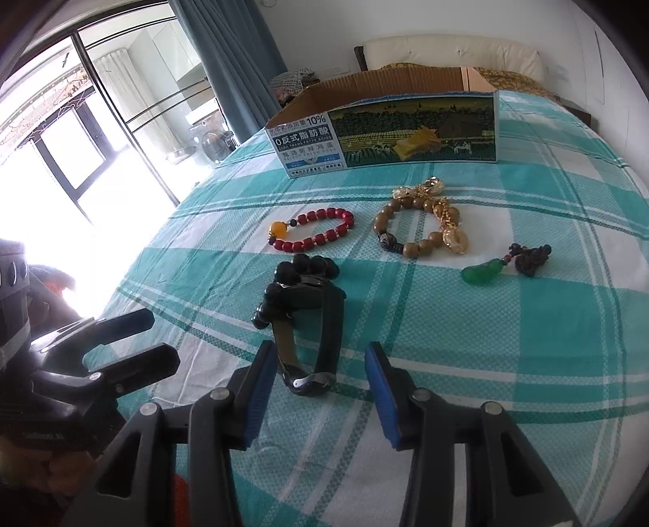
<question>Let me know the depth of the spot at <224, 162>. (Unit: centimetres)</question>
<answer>52.4</answer>
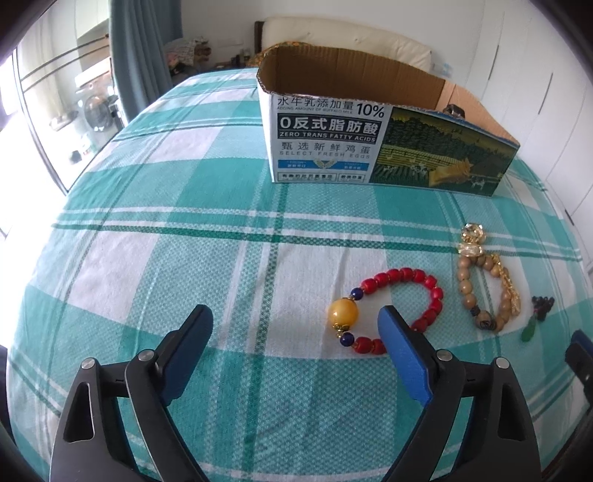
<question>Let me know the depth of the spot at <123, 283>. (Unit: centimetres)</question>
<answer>13.0</answer>
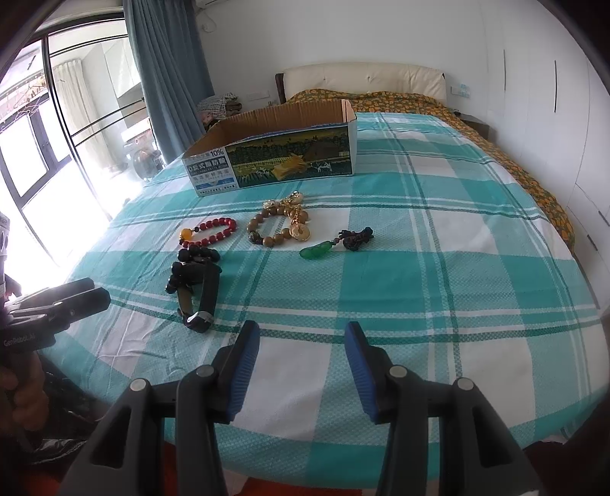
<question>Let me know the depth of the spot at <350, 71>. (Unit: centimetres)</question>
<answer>164.2</answer>
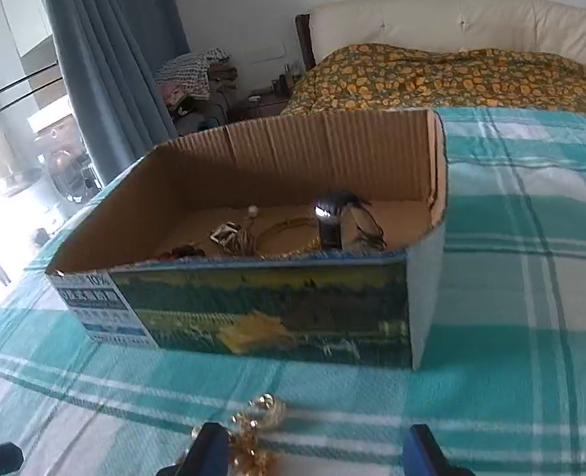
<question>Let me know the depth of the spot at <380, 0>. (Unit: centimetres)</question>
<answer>192.9</answer>
